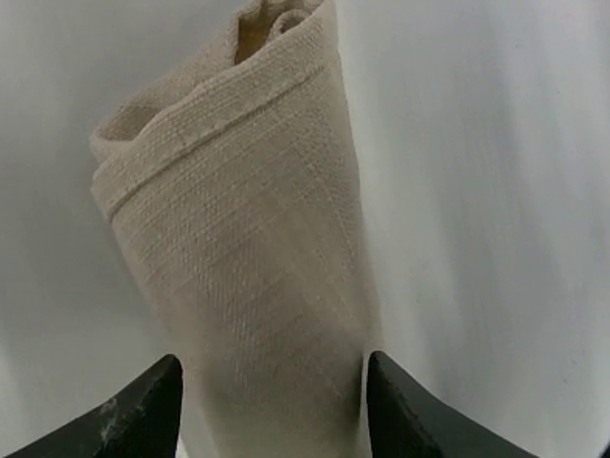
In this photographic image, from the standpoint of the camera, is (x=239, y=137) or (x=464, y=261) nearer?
(x=239, y=137)

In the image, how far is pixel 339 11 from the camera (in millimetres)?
177

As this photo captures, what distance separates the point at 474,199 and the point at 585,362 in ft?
0.282

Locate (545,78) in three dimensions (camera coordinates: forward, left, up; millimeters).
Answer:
(215, -82, 51)

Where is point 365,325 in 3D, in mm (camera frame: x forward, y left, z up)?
(149, -15, -24)

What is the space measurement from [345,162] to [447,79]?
71 mm

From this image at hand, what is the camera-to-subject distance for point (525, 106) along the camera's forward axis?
212mm

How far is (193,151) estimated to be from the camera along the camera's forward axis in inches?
5.07

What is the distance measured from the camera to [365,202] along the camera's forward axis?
18.4 centimetres

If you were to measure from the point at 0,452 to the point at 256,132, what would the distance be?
9.8cm

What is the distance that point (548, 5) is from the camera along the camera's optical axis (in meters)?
0.214

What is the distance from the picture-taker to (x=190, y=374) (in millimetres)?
145

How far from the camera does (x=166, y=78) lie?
14.3cm

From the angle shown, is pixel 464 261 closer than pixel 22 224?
No

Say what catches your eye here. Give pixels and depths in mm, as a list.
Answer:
- tabletop (516, 143): 211 mm
- napkin (252, 221): 132 mm

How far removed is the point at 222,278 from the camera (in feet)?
0.439

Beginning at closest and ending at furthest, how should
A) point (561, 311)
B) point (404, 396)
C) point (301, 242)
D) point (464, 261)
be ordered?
point (404, 396) < point (301, 242) < point (464, 261) < point (561, 311)
